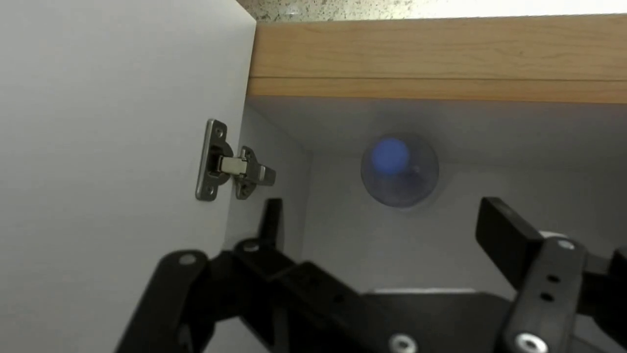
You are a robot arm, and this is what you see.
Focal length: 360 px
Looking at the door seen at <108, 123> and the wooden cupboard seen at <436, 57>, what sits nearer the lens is the door.
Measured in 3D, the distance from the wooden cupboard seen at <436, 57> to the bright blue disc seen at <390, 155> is 8.5 centimetres.
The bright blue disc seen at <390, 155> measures 3.2 centimetres across.
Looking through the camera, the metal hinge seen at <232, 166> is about 29.1 centimetres away.
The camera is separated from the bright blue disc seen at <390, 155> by 29.7 centimetres.
